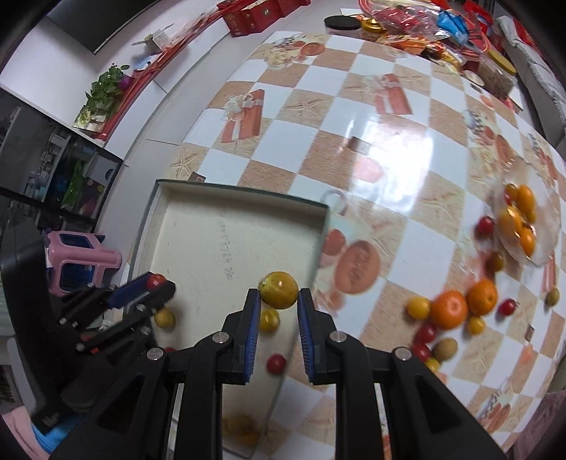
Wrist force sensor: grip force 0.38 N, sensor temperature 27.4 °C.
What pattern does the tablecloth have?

Checks with printed pictures

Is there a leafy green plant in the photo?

Yes, at the upper left.

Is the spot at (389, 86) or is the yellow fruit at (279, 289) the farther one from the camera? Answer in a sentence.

Depth comparison of the spot at (389, 86) and the yellow fruit at (279, 289): the farther is the spot at (389, 86).

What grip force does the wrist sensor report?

The wrist sensor reports a grip force of 0.38 N.

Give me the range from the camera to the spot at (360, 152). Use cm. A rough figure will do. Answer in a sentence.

Measured from the camera, the spot at (360, 152) is 21 cm away.

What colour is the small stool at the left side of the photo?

The small stool is pink.

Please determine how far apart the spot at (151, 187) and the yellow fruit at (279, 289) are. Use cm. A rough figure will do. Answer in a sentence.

The Euclidean distance from the spot at (151, 187) to the yellow fruit at (279, 289) measures 122 cm.

